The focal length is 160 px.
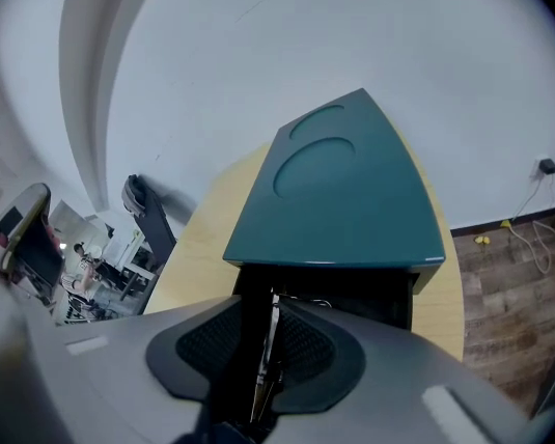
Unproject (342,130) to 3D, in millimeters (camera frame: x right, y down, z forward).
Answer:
(68, -94, 144)

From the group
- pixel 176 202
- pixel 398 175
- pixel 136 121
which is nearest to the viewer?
pixel 398 175

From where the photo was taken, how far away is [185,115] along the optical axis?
434 mm

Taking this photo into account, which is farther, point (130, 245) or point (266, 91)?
point (130, 245)

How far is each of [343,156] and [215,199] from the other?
1.409ft

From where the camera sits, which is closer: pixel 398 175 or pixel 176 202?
pixel 398 175

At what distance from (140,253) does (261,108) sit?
122.66 inches

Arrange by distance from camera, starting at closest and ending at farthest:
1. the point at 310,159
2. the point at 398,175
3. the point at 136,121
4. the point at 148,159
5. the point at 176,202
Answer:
1. the point at 398,175
2. the point at 310,159
3. the point at 136,121
4. the point at 148,159
5. the point at 176,202

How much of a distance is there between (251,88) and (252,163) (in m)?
0.213

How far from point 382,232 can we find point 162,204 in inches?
52.06

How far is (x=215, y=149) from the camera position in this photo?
543 millimetres

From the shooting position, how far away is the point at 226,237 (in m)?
0.310

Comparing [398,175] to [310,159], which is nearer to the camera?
[398,175]

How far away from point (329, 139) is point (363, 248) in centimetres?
12.2

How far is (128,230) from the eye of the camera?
134.7cm

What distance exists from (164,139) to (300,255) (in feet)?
2.464

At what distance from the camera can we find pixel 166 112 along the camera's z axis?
0.424m

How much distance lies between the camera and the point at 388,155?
0.097 m

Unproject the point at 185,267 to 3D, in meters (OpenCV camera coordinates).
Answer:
(-0.228, 0.113, 0.341)

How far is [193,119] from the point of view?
0.445 meters

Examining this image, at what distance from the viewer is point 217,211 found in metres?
0.409

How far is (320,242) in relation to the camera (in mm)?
93

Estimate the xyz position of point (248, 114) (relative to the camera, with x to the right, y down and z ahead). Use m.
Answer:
(-0.081, -0.324, 0.414)
